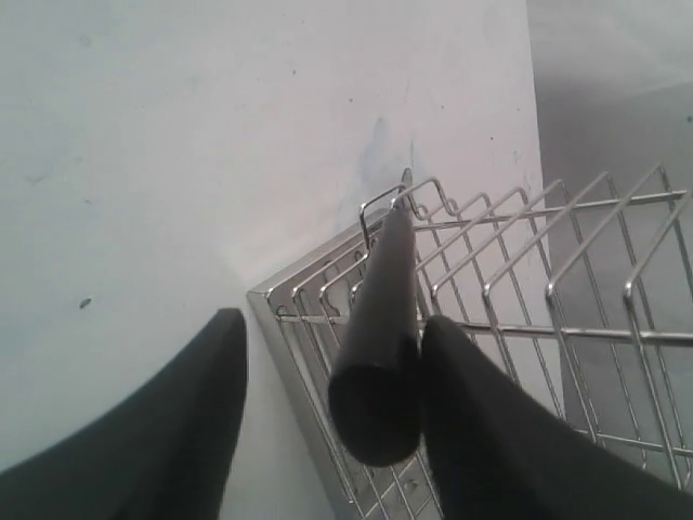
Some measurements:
<question>is the spot at column 135, row 280 further away than 0.1 m from cam
Yes or no?</question>
<answer>Yes</answer>
<question>Who is nearer to the camera, the spot at column 69, row 166 or the spot at column 195, row 276? Answer in a sentence.</question>
<answer>The spot at column 69, row 166 is nearer the lens.</answer>
<question>Tell which is farther away: the spot at column 311, row 31 or the spot at column 652, row 22. Tell me briefly.</question>
<answer>The spot at column 652, row 22.</answer>
<question>Can you tell how far the spot at column 134, row 412 is from the camera? Answer in a sentence.</question>
<answer>It's 0.077 m away.</answer>
<question>Would you say the spot at column 219, row 336 sits under 0.05 m away from the camera? Yes or no?</question>
<answer>No</answer>
<question>Estimate the true distance between the spot at column 69, row 166 and the spot at column 134, row 412. Tell me briefly.</question>
<answer>About 0.145 m, straight-line.</answer>
